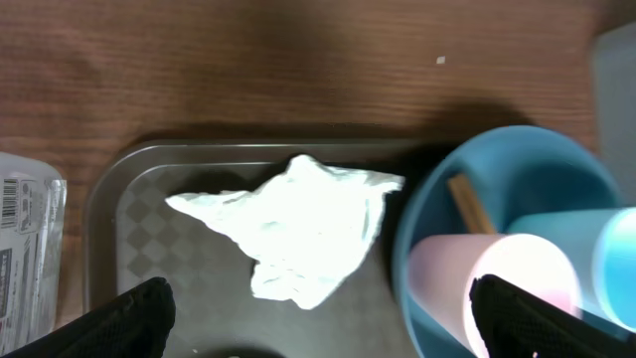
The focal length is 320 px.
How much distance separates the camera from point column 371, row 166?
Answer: ~0.249 m.
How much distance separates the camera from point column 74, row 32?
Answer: ~0.207 m.
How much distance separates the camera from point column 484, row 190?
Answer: ~0.272 m.
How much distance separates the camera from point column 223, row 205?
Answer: ~0.208 m.
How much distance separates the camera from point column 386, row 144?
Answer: ~0.243 m.
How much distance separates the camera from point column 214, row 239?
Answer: ~0.219 m.
